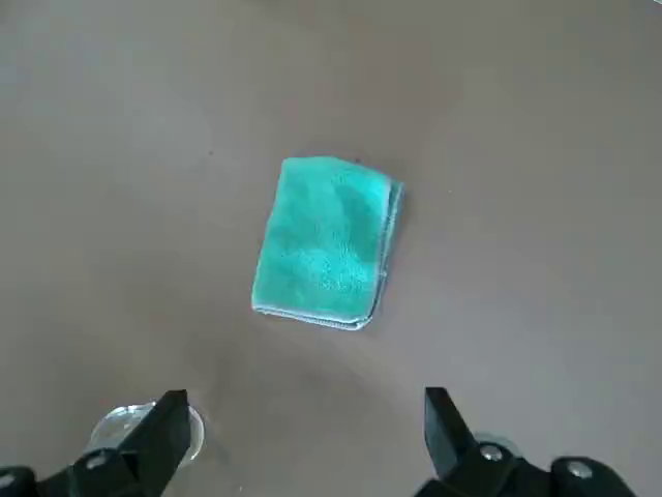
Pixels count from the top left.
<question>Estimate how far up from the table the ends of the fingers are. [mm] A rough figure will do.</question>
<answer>192 mm.</answer>
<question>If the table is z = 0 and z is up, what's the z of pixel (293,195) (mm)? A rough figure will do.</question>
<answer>17 mm.</answer>
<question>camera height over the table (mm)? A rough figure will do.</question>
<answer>353 mm.</answer>
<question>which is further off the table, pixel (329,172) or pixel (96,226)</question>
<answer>Pixel (329,172).</answer>
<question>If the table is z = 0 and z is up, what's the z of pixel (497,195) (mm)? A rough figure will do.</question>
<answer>0 mm.</answer>
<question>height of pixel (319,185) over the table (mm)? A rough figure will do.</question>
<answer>21 mm.</answer>
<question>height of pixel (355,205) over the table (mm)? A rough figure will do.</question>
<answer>19 mm.</answer>
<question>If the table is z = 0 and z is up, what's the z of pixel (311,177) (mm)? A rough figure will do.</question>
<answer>21 mm.</answer>
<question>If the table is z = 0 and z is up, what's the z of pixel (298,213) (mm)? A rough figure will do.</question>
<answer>15 mm.</answer>
